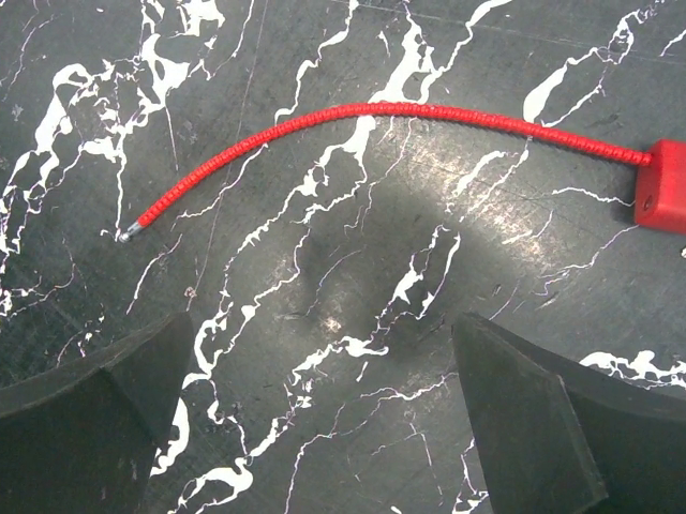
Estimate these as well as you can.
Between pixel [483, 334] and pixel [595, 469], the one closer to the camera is pixel [595, 469].
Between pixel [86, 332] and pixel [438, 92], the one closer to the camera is pixel [438, 92].
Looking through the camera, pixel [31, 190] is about 24 cm away.
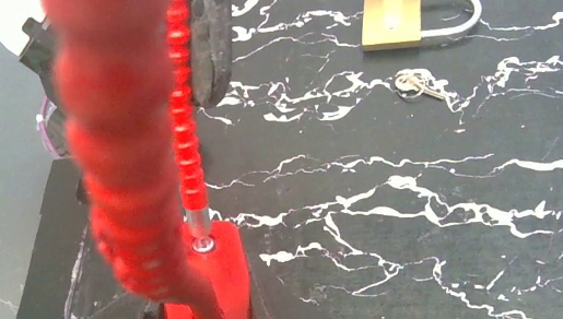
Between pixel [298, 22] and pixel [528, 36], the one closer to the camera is pixel [528, 36].
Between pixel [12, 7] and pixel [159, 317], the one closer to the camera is pixel [159, 317].
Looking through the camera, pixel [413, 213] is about 38 cm away.
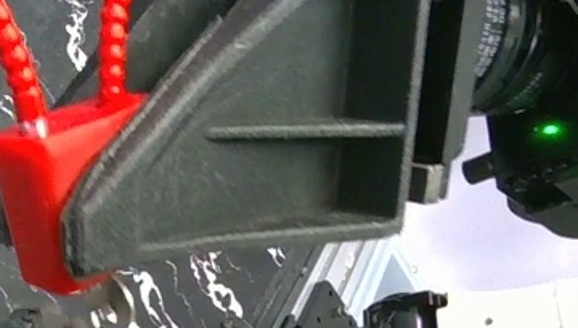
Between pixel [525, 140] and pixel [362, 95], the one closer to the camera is pixel [362, 95].
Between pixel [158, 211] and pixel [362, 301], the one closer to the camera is pixel [158, 211].
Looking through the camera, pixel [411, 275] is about 88 cm away.
